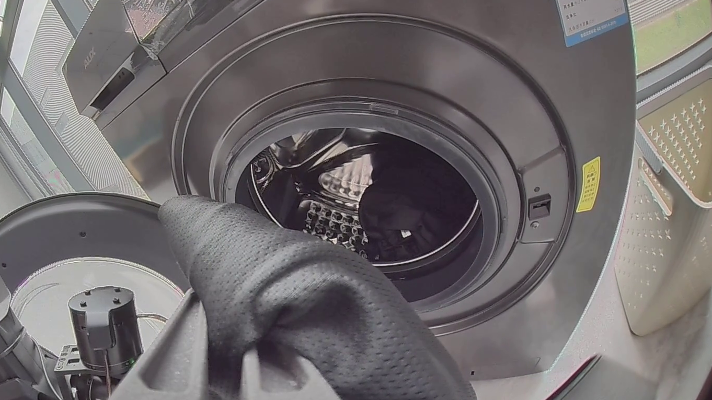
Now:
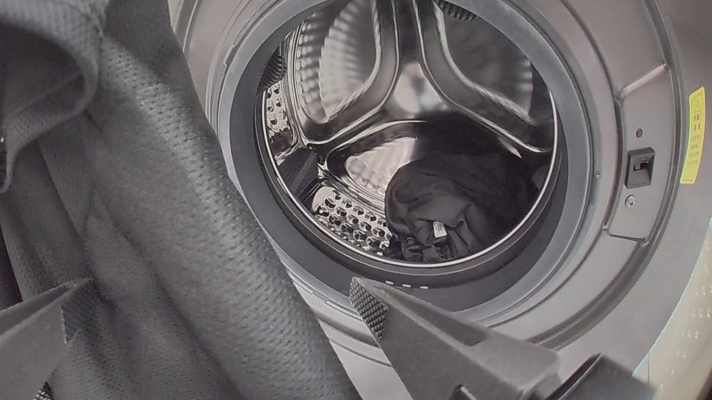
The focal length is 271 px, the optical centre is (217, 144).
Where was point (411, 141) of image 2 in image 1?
[369, 156]
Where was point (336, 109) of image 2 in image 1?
[304, 139]
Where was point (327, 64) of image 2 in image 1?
hidden
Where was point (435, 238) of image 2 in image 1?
[403, 238]
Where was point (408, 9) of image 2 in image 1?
hidden
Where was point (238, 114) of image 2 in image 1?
[238, 192]
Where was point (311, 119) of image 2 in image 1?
[283, 147]
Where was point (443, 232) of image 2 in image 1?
[408, 233]
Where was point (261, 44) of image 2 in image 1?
[255, 155]
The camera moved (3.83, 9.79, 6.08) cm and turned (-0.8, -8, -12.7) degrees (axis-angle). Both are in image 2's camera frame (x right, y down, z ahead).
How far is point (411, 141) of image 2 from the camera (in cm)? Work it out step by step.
Match in image 1: (369, 156)
Lens distortion: too large to triangulate
Depth by eye ~ 39.3 cm
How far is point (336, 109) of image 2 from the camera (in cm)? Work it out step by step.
Match in image 1: (304, 139)
Lens distortion: too large to triangulate
Depth by eye ~ 48.4 cm
